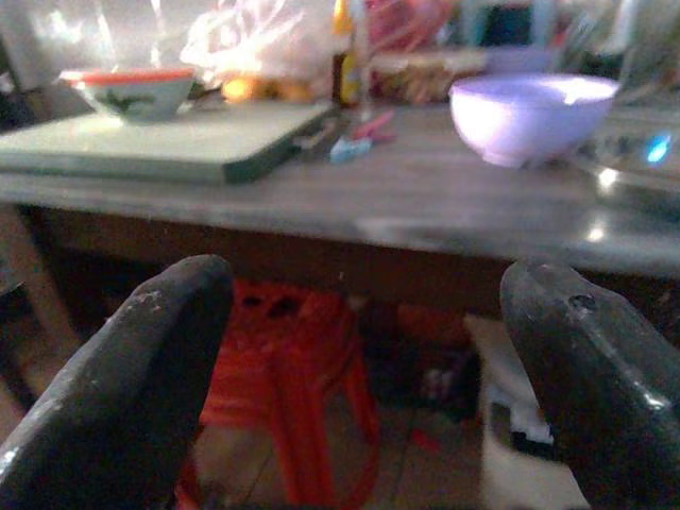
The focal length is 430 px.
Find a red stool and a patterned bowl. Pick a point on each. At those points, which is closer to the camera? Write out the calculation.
Red stool: pixel (298, 352), depth ~ 56.5 cm
Patterned bowl: pixel (128, 90), depth ~ 49.3 cm
Comparison: 49.3 < 56.5
Answer: patterned bowl
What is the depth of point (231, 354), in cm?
56.5
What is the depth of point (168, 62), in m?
0.737
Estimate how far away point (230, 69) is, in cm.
61.9
